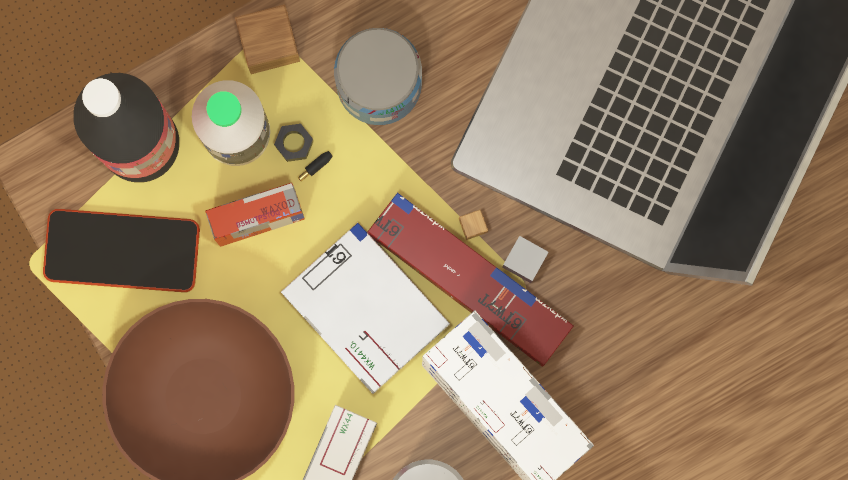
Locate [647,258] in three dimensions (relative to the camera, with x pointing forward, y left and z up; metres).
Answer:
(2.392, -0.210, -0.017)

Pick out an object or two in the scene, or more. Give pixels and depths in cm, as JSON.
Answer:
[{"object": "bowl", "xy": [198, 392], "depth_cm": 238.7}, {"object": "cube", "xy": [473, 224], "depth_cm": 238.4}]

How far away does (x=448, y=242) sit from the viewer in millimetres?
2367

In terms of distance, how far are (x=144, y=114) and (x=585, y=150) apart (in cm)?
44.2

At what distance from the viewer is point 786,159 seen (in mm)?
2234

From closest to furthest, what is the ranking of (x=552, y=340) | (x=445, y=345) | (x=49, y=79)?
(x=445, y=345) → (x=552, y=340) → (x=49, y=79)

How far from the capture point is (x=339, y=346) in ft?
7.768

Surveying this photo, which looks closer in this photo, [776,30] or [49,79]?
[776,30]

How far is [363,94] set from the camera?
232.0 cm

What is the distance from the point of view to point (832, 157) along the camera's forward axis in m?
2.414

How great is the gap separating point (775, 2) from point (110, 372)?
0.715 meters

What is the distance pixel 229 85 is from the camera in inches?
90.33

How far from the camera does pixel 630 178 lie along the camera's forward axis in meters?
2.398

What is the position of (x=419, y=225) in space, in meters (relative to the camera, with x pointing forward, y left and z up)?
(2.368, 0.004, 0.013)

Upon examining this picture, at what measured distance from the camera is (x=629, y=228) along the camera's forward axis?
2.395 m

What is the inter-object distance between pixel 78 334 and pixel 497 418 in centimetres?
103.4

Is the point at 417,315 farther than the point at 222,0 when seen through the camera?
No

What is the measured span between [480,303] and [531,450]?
222 millimetres
